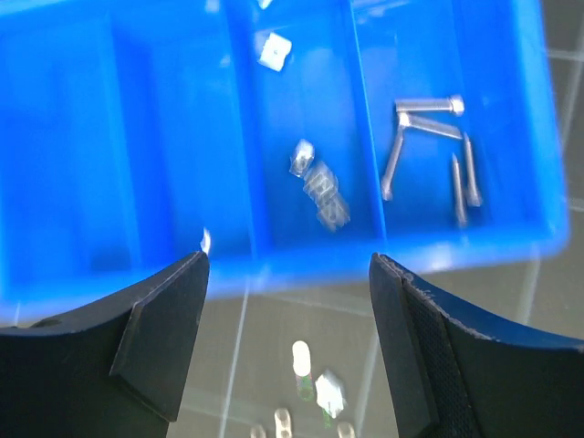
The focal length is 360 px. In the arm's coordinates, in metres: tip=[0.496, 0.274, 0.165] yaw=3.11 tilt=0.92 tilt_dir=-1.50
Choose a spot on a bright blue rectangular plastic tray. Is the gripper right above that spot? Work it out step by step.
Bright blue rectangular plastic tray: at (82, 137)
Going straight down, the gripper lands at: (300, 254)
Error right in the picture ≈ -0.196 m
Error up in the picture ≈ 0.092 m
Picture right, in the arm's axes = (cos(yaw), sin(yaw)) = (cos(3.11), sin(3.11)) = (-1.000, 0.032)
Picture up, in the arm's axes = (-sin(yaw), cos(yaw)) = (-0.032, -1.000)
Move = error right · picture right + error up · picture up = -0.196 · (-1.000, 0.032) + 0.092 · (-0.032, -1.000) = (0.193, -0.098) m
Goal = tip + move = (0.496, 0.274) + (0.193, -0.098) = (0.689, 0.176) m
Distance to move = √(0.193² + (-0.098)²) = 0.216 m
Lined up (within 0.02 m)? 0.216 ≥ 0.02, so no
